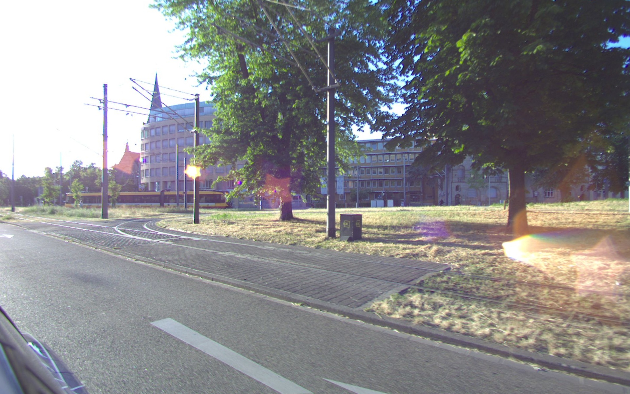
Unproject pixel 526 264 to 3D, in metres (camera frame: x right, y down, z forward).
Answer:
(4.64, 1.43, 7.02)

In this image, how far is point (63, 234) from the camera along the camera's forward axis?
1524 centimetres

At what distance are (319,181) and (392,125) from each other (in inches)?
194

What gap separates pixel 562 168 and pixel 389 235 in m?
5.27

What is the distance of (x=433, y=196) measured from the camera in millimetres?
74648

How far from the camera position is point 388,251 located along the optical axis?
8.92 metres

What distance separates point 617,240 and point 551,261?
3.53 metres

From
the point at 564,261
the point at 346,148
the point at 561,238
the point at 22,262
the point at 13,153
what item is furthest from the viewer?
the point at 13,153

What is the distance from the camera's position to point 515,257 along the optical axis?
754cm

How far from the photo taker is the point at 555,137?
31.3ft

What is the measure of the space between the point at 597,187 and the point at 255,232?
86846mm

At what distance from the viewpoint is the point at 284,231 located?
13.3 meters

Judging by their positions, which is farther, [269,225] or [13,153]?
[13,153]

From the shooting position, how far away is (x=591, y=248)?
797 centimetres

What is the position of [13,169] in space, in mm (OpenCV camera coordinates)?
(-44227, -3800, 48794)

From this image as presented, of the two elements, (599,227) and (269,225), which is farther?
(269,225)

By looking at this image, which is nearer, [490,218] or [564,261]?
[564,261]

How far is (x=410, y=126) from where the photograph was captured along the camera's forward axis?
12.5 m

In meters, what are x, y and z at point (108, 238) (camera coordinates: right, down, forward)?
(-8.25, 1.69, 13.37)

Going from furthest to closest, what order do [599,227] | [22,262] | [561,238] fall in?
[599,227] > [561,238] > [22,262]

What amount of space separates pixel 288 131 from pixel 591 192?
298 feet

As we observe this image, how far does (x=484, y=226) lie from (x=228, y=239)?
9840mm

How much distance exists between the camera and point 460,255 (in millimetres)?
7969
